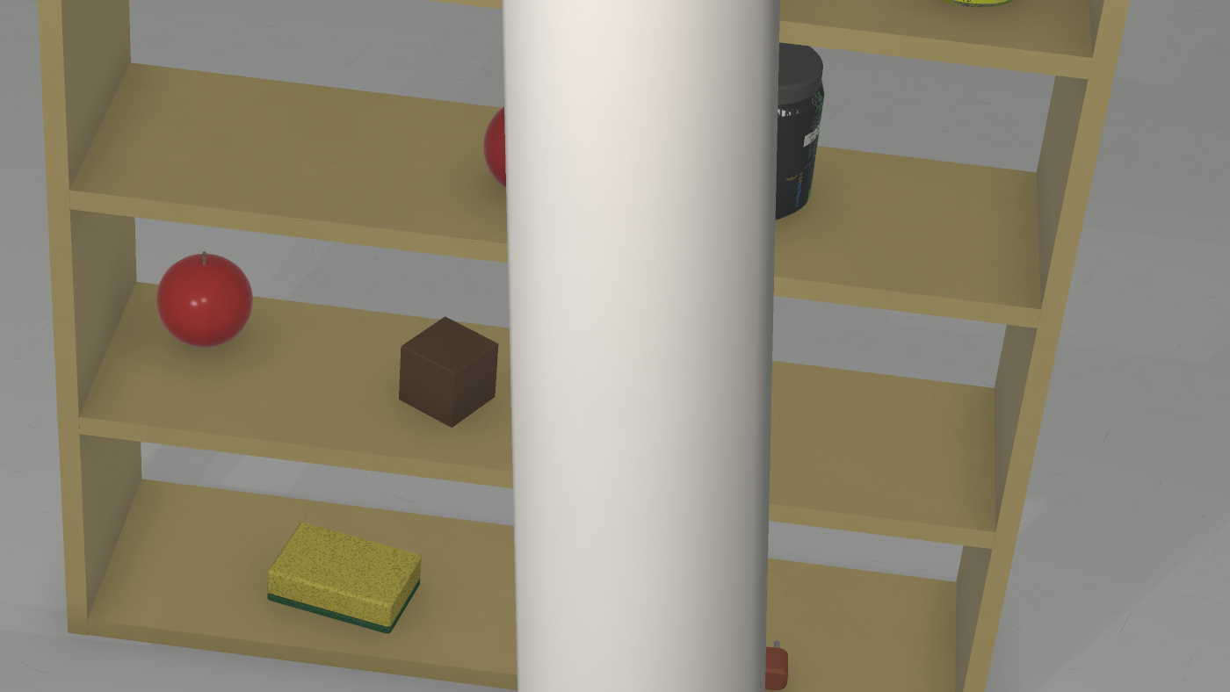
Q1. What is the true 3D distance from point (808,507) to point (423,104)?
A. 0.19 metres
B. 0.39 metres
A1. B.

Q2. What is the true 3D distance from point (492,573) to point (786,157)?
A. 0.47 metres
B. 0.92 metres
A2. A.

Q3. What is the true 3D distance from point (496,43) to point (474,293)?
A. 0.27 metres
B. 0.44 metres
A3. B.

